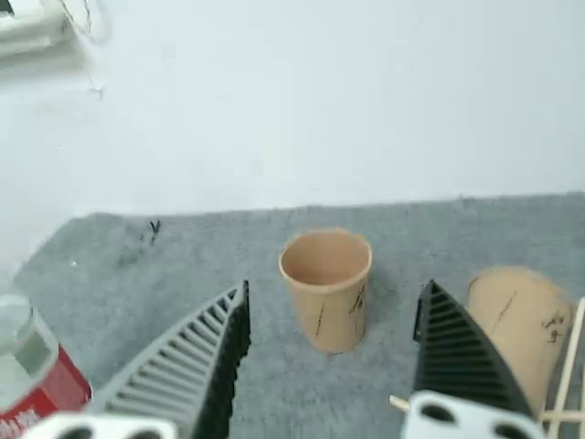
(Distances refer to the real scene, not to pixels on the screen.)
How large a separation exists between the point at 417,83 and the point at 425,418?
435mm

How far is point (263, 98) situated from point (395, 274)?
0.257 meters

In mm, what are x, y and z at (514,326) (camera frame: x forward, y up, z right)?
(263, -66, 142)

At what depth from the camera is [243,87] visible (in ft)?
1.617

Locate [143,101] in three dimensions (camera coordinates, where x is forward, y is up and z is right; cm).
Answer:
(52.9, 15.4, -18.7)

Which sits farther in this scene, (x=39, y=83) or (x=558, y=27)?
(x=39, y=83)

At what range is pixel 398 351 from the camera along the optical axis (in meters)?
0.329

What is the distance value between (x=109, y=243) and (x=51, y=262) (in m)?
0.074

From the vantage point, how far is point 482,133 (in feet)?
1.535

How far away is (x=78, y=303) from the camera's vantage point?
0.456 meters

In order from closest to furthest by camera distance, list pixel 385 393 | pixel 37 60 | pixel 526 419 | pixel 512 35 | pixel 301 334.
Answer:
pixel 526 419
pixel 385 393
pixel 301 334
pixel 512 35
pixel 37 60

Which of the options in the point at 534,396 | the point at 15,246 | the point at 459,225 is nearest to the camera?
the point at 534,396

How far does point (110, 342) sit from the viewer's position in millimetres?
392

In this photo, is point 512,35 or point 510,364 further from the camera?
point 512,35

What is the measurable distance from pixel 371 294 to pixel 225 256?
18.1 centimetres

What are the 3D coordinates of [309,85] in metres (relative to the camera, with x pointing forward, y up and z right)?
(0.476, 0.156, 0.022)

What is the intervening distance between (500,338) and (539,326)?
2.4cm

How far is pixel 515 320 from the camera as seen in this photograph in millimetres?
265

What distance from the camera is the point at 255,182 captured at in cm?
56.4

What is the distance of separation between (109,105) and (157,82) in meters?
0.081

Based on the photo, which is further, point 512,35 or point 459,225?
point 459,225

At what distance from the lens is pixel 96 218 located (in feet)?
2.034

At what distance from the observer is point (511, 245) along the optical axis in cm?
41.5
